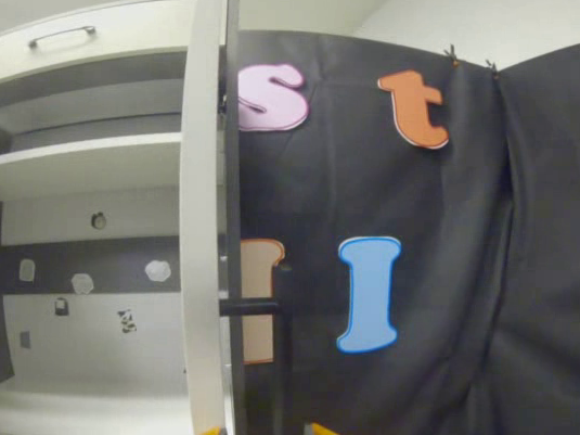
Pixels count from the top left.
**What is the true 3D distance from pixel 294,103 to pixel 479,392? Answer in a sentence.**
It's about 1114 millimetres.

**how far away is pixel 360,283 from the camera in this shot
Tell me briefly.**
About 825 millimetres from the camera.

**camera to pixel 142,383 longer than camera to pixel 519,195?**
no

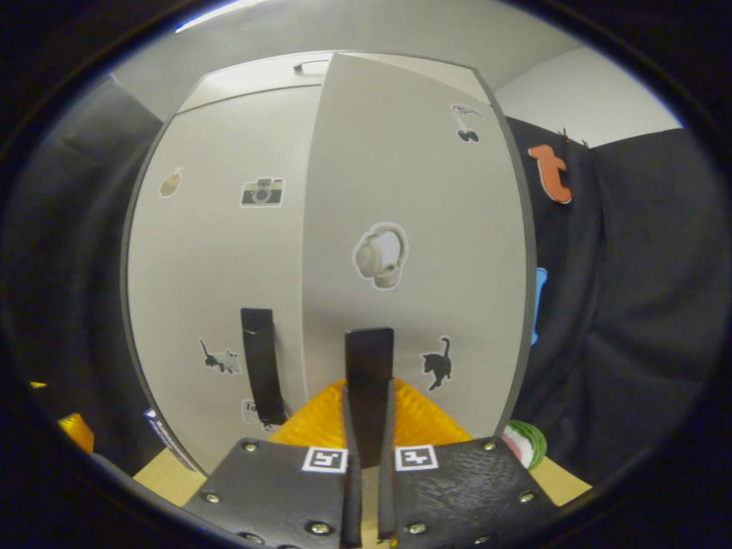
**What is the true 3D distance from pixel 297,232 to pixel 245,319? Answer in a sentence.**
It's about 109 millimetres.

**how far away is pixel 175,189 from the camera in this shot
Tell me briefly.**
About 222 millimetres from the camera.

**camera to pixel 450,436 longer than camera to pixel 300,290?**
no

